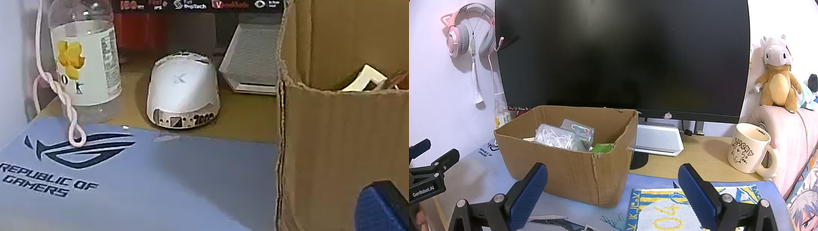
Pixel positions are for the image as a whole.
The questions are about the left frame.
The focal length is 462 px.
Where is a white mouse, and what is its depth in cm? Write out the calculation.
Position in the image: (184, 93)
Edge pixels: (147, 92), (218, 92)
Span in the image = 218 - 147 = 71 px
True span ≈ 6.0 cm
Distance = focal length · true span / span in the image = 462 · 6.0 / 71 = 39.0 cm
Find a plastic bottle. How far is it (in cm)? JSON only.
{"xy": [83, 41], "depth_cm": 37.3}
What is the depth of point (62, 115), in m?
0.416
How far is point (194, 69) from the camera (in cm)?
39.8
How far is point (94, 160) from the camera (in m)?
0.346
